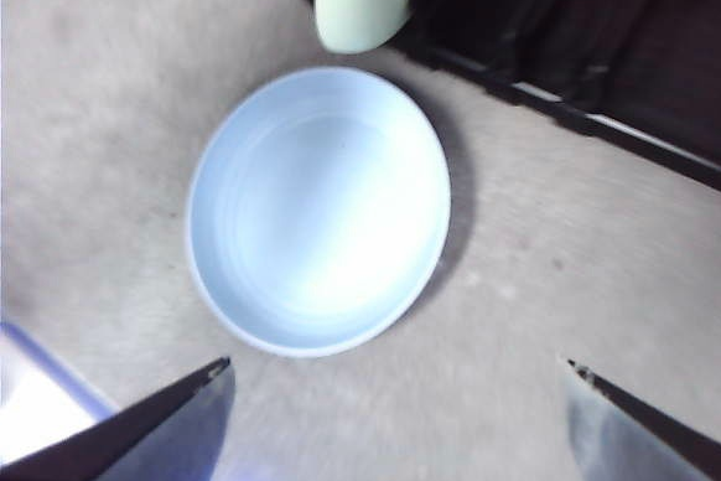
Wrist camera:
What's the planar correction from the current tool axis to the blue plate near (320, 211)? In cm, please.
6.2 to the left, 3.9 down
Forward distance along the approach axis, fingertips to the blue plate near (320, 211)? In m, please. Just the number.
0.279
